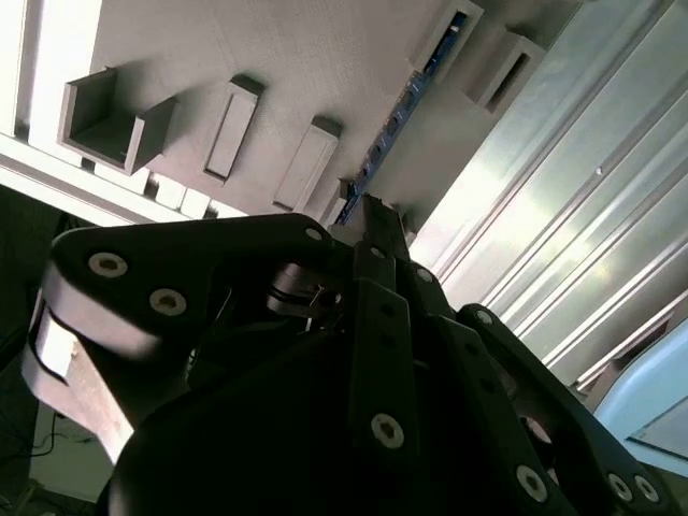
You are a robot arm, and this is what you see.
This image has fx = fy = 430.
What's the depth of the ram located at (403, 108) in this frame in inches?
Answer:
8.5 inches
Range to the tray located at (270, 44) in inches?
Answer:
8.5 inches
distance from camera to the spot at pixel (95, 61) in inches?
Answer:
8.8 inches
